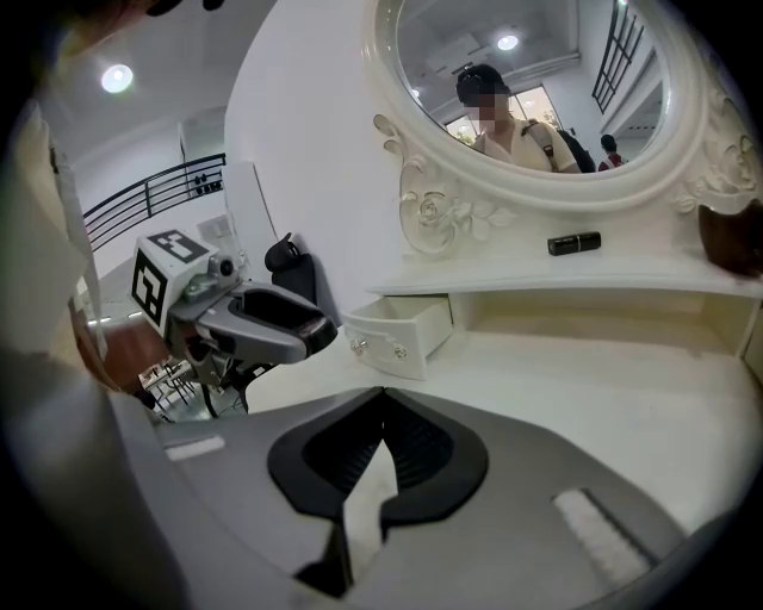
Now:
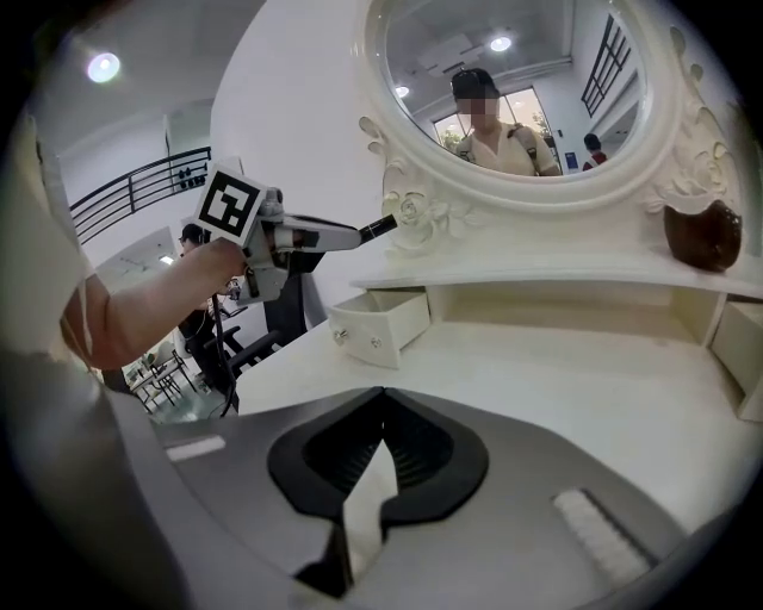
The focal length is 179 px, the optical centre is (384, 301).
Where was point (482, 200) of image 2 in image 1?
[507, 199]
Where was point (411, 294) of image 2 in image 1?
[432, 300]
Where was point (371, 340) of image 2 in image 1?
[395, 350]
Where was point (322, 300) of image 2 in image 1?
[337, 306]
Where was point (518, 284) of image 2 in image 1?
[546, 289]
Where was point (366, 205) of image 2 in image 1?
[383, 208]
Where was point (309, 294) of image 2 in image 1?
[323, 299]
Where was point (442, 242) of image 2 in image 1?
[465, 244]
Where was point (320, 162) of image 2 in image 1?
[334, 165]
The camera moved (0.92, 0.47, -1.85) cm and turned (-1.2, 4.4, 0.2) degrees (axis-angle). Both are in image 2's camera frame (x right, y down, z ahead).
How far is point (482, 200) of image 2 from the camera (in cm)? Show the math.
Match in image 1: (507, 199)
Lens distortion: too large to triangulate
Estimated depth ≈ 23.8 cm
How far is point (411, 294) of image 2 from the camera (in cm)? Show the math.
Match in image 1: (432, 300)
Lens distortion: small
Without the rotation = (432, 300) rotated by (1.2, -4.4, -0.2) degrees = (418, 296)
Shift in x = 418 - 411 = 7 px, too small to triangulate
Estimated depth ≈ 30.0 cm
